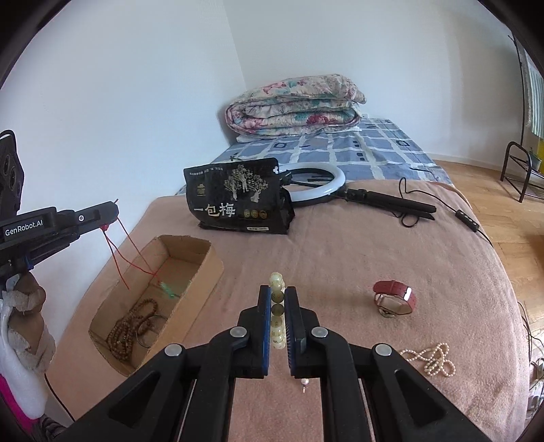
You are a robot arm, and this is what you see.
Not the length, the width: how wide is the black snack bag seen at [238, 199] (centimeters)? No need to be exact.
roughly 15 cm

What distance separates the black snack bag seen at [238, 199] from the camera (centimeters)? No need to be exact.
roughly 42 cm

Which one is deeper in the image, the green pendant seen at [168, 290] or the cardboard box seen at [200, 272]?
the green pendant

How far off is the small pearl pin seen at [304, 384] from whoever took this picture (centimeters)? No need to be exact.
roughly 20 cm

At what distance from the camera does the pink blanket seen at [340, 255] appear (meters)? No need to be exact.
roughly 0.35 m

